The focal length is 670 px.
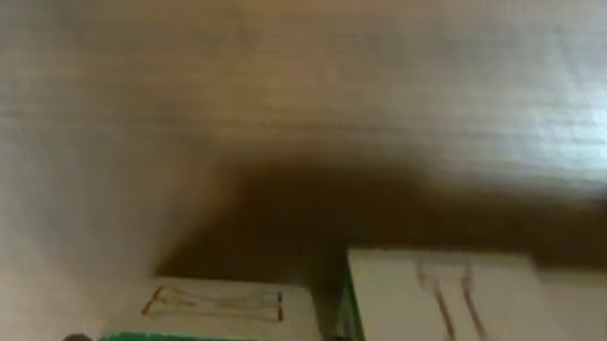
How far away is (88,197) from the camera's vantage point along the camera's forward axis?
0.352 ft

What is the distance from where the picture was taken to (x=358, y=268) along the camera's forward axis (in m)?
0.111

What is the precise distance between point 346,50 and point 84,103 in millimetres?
40

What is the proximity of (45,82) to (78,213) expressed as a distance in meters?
0.024

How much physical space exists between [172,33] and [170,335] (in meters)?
0.042

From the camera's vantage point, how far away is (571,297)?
0.376ft

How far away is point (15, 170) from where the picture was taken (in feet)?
0.340

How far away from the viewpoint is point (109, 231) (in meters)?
0.111

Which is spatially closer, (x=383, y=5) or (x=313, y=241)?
(x=383, y=5)

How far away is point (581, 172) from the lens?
11.0 centimetres

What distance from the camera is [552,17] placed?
0.096 meters

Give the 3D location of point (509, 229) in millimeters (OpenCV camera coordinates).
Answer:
(33, 9, 115)

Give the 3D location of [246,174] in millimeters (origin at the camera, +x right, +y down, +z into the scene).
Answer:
(-9, 1, 107)

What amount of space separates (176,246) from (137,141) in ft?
0.069

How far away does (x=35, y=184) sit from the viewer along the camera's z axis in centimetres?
10.5

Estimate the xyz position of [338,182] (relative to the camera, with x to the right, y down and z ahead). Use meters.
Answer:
(0.005, 0.002, 0.108)

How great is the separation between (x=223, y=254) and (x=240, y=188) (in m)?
0.014

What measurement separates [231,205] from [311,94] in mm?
23

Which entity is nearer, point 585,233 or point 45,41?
point 45,41

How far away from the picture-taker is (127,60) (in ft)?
0.312
